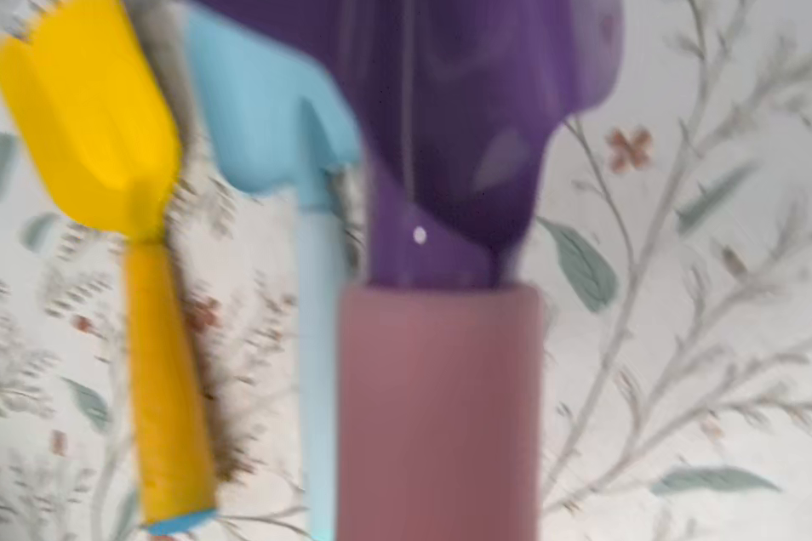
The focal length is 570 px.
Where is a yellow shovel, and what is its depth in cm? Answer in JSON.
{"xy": [78, 88], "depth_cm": 23.5}
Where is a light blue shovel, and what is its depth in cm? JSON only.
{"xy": [277, 113], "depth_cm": 21.4}
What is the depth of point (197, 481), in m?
0.20
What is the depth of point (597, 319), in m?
0.18
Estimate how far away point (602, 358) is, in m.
0.18
